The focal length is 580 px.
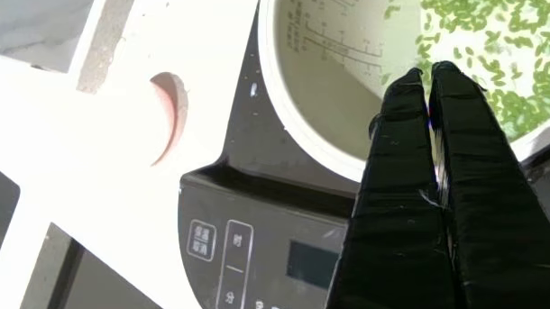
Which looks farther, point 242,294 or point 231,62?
point 231,62

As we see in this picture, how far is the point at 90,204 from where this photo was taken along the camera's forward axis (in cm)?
76.1

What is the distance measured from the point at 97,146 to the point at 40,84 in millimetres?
226

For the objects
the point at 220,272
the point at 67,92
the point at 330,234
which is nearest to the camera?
the point at 330,234

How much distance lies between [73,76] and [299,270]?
2.007ft

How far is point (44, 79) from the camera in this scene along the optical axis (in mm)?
911

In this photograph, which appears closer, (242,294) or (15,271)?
(242,294)

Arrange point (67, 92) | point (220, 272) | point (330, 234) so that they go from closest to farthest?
point (330, 234) → point (220, 272) → point (67, 92)

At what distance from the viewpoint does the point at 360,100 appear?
36.4 cm

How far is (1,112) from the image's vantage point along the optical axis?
3.297 feet

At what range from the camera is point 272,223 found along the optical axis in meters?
0.283

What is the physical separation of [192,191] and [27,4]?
53.4cm

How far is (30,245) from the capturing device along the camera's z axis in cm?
85.8

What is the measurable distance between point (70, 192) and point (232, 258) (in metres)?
0.551

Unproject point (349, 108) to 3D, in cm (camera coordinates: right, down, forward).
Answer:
(4.6, -2.8, 35.2)

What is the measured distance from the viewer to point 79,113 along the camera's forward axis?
818mm

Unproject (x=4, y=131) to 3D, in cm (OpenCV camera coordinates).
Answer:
(-40.4, -3.9, 98.1)

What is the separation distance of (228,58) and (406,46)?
0.257m

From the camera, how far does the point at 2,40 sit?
75.6cm

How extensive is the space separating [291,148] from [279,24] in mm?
78

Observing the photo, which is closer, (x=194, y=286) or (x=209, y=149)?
(x=194, y=286)

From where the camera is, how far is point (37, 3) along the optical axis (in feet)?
2.508

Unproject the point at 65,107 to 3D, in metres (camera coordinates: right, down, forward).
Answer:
(-0.276, -0.066, 0.853)
